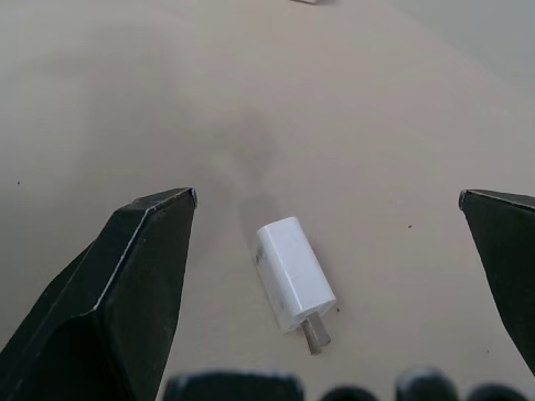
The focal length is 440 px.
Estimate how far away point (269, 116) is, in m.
0.31
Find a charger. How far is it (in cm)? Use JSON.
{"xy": [292, 273], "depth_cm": 21.0}
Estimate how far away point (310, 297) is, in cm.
20.5
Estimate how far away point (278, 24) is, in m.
0.36
